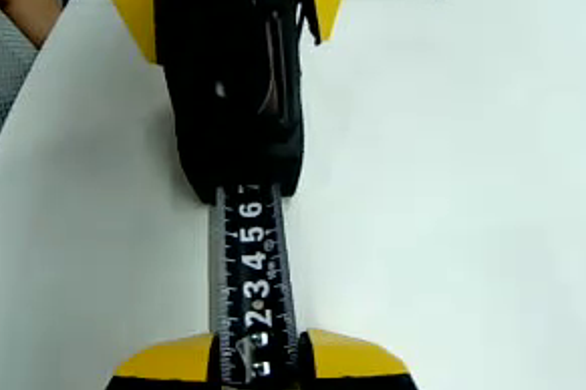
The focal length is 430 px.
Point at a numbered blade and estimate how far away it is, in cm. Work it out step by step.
Pixel: (250, 276)
Opposite edges: (213, 293), (289, 285)
Size in the image = sqrt((289 - 213)^2 + (293 - 285)^2) = 76 px
Actual size: about 2.3 cm
Depth = focal length * actual size / size in the image = 430 * 2.3 / 76 = 13.0 cm
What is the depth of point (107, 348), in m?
0.12
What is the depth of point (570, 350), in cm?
10.7
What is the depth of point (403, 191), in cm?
16.1
